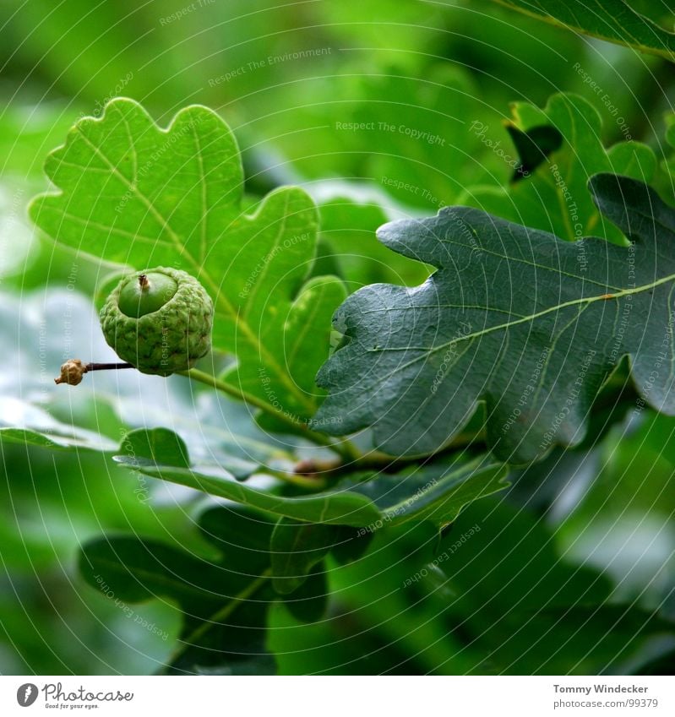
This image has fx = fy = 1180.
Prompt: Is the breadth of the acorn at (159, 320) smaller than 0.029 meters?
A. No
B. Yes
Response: B

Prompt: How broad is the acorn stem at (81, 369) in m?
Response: 0.003 meters.

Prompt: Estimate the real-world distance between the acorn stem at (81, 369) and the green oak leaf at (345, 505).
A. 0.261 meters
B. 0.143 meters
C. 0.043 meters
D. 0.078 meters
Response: C

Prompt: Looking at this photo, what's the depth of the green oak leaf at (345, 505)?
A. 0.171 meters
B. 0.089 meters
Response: A

